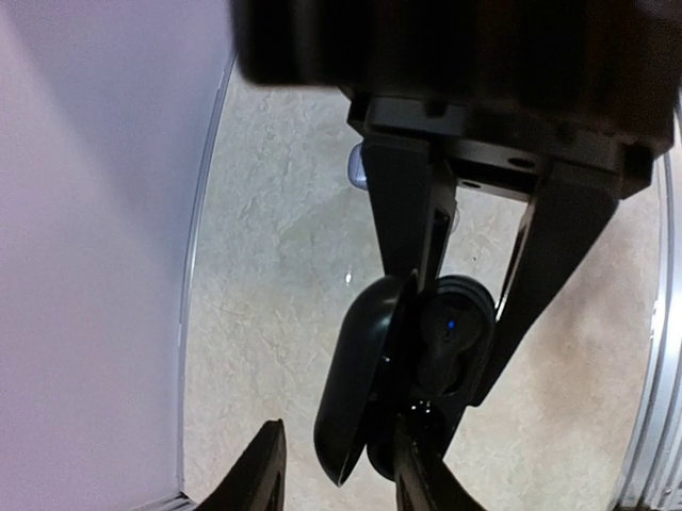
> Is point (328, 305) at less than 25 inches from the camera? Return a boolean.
True
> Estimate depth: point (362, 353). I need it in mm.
85 millimetres or so.
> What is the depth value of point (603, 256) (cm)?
About 32.7 centimetres.
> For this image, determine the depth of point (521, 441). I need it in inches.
Roughly 13.6 inches from the viewpoint.
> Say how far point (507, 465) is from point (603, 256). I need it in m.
Around 0.266 metres.
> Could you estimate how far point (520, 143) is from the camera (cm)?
Somewhere near 7.8 centimetres.
